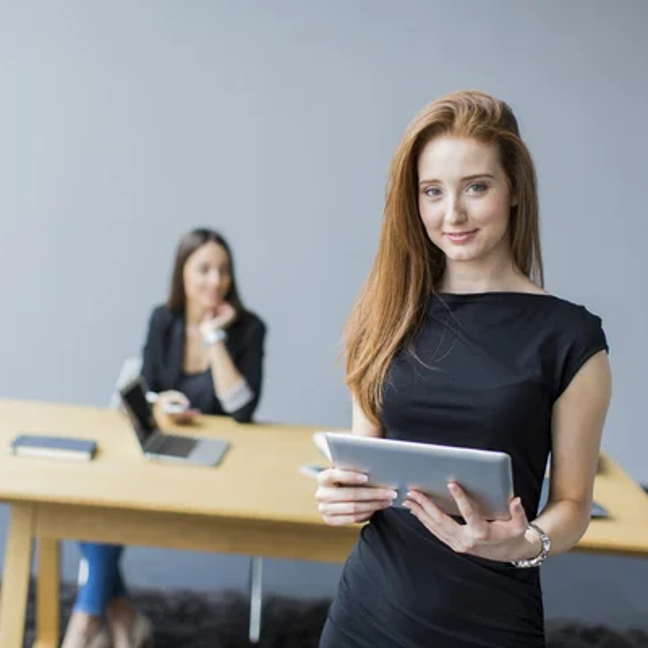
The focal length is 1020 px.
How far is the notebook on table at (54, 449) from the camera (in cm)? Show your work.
Opposite edges: (11, 443), (97, 450)
Physical size: about 22.6 cm
Apparent size = sqrt((97 - 11)^2 + (450 - 443)^2) = 86 px
Depth = focal length * physical size / apparent size = 1020 * 22.6 / 86 = 268.0 cm
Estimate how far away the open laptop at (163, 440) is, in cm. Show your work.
Opposite edges: (118, 391), (218, 465)
Physical size: about 33.9 cm
Apparent size = sqrt((218 - 118)^2 + (465 - 391)^2) = 124 px
Depth = focal length * physical size / apparent size = 1020 * 33.9 / 124 = 278.9 cm
